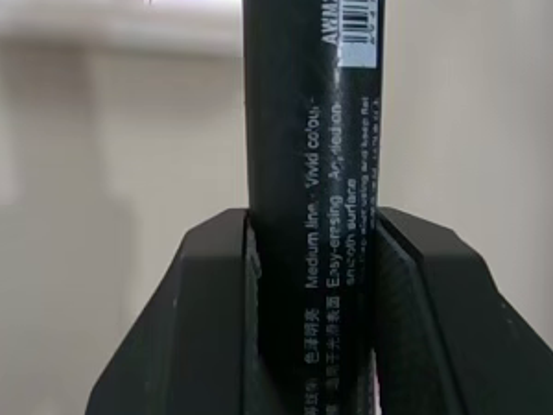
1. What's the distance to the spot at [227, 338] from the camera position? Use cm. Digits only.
6.9
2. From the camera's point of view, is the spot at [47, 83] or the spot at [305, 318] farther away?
spot at [47, 83]
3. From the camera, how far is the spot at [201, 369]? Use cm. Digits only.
6.6
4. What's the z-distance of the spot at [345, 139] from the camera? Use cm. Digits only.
8.8
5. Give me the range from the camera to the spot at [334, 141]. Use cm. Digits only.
8.7
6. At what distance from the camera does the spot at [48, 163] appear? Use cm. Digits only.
16.0
